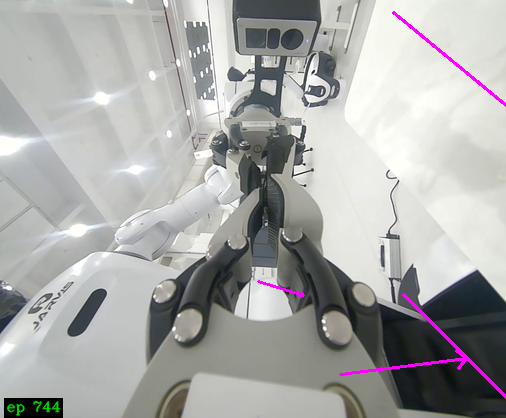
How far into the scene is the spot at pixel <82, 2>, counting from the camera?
~3.57 meters

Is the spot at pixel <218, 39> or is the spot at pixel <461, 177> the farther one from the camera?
the spot at pixel <218, 39>

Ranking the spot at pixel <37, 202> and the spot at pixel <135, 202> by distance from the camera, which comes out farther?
the spot at pixel <135, 202>

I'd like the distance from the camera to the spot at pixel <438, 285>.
~0.58 meters

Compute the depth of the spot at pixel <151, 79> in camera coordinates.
~5.22 meters

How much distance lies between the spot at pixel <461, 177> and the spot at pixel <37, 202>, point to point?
~5.59 meters

